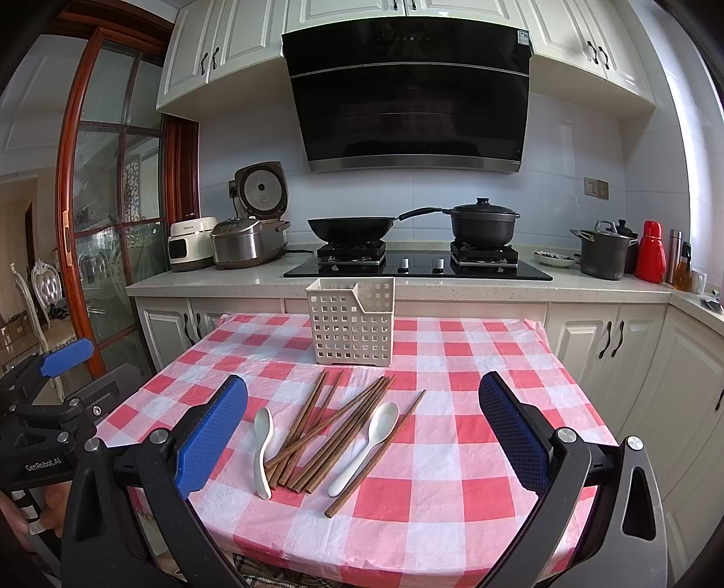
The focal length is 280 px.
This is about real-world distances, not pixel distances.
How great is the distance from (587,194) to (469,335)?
114.7 centimetres

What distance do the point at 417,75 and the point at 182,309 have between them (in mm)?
1202

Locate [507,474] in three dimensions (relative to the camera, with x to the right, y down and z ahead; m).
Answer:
(0.167, 0.203, 0.245)

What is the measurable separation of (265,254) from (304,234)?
0.314m

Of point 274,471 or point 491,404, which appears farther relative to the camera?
point 274,471

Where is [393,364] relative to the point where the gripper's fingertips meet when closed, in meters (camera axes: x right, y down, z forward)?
(0.055, 0.084, 0.376)

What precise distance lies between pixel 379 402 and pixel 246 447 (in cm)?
20.6

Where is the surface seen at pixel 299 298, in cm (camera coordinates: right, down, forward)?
(-17.1, -0.3, 73.7)

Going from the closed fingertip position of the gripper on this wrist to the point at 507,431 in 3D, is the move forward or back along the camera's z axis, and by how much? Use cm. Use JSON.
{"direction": "back", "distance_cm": 4.7}

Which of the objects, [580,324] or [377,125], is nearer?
[580,324]

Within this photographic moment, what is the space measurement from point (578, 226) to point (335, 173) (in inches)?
48.24

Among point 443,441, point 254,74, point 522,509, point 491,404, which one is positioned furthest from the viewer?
point 254,74

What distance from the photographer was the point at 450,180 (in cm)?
112.1

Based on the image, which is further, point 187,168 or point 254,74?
point 187,168

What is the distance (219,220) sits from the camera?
4.468 feet

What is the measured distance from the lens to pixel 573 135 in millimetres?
913

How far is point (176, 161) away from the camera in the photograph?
119.3 centimetres

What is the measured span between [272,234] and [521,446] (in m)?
1.119

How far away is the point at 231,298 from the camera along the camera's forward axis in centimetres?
79.5

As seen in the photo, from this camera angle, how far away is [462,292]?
2.166 ft

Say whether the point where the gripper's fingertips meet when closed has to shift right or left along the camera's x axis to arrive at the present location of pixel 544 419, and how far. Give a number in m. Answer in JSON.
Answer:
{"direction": "right", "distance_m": 0.059}

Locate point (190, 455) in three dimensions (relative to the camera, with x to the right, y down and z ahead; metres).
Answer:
(-0.051, 0.046, 0.061)

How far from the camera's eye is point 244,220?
958 mm

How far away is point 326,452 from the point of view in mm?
303

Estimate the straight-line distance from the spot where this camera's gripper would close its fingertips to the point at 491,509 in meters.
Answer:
0.236

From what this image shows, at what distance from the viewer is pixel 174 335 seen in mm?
908

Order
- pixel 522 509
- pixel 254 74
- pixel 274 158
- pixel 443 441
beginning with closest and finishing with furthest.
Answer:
pixel 522 509 < pixel 443 441 < pixel 254 74 < pixel 274 158
